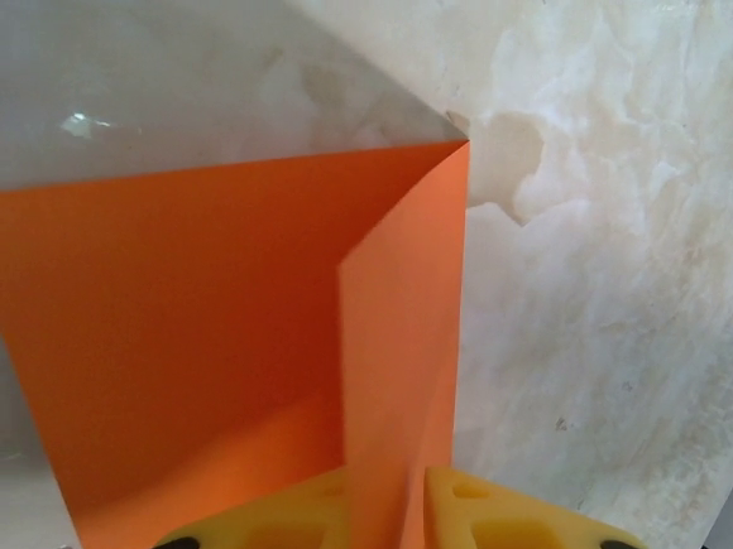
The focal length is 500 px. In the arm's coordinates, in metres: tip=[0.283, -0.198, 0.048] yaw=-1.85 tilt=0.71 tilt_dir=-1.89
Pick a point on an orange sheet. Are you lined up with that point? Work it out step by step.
Orange sheet: pixel (169, 306)
Where the gripper would land if lowered vertically: (304, 400)
Offset right in the picture ≈ -0.024 m
Offset up in the picture ≈ 0.034 m
Picture right, in the arm's axes = (cos(yaw), sin(yaw)) = (cos(-1.85), sin(-1.85)) = (-0.276, -0.961)
Picture up, in the arm's axes = (-sin(yaw), cos(yaw)) = (0.961, -0.276)
Move = offset right × picture right + offset up × picture up = -0.024 × (-0.276, -0.961) + 0.034 × (0.961, -0.276) = (0.039, 0.014) m
New position = tip + move = (0.283, -0.198) + (0.039, 0.014) = (0.322, -0.184) m
Length of the move = √(0.039² + 0.014²) = 0.041 m
Lined up (within 0.02 m)? 0.041 ≥ 0.02, so no
